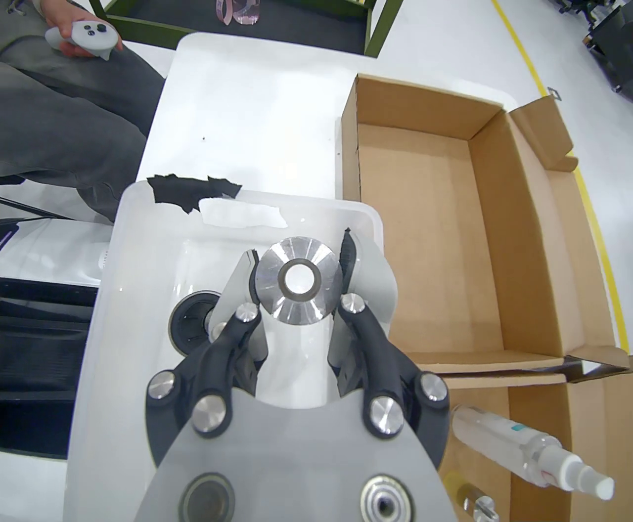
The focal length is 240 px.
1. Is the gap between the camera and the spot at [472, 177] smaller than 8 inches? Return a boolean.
false
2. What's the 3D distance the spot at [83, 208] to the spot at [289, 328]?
37.6 inches
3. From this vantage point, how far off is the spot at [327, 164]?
12.4 inches
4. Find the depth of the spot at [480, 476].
9.2 inches
